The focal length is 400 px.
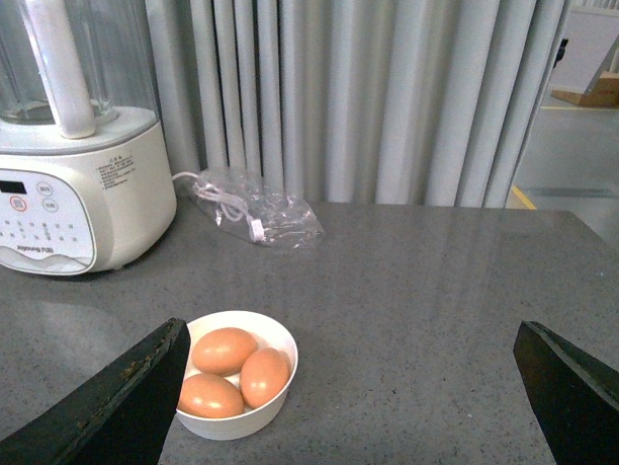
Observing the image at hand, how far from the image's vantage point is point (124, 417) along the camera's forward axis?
0.072 metres

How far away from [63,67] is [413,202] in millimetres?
587

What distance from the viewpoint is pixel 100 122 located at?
490 millimetres

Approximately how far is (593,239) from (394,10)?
1.531ft

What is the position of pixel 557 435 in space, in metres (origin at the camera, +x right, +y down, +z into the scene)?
(0.053, 0.044, 0.084)

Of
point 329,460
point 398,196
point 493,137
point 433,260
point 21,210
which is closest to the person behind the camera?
point 329,460

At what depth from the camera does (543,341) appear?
0.089m

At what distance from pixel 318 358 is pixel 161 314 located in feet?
0.617

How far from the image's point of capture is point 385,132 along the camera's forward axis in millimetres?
689

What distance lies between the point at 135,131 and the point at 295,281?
0.269 meters

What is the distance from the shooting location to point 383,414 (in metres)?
0.341

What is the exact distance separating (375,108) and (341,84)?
8.0 cm

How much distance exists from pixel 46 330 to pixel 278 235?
30.6 cm

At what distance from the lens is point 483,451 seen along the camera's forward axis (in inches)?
12.29

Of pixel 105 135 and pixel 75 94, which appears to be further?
pixel 105 135

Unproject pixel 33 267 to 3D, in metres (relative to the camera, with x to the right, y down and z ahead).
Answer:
(-0.330, 0.043, 0.479)

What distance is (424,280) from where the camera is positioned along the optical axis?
1.714ft

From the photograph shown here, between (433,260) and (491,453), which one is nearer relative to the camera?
(491,453)

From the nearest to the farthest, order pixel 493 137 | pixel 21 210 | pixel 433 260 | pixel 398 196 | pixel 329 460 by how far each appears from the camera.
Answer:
pixel 329 460, pixel 21 210, pixel 433 260, pixel 493 137, pixel 398 196

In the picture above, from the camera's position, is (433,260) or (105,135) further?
(433,260)

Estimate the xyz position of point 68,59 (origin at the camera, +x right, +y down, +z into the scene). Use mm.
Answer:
(-243, -175, 408)

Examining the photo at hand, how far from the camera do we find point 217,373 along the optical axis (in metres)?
0.357

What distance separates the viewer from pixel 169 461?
303mm
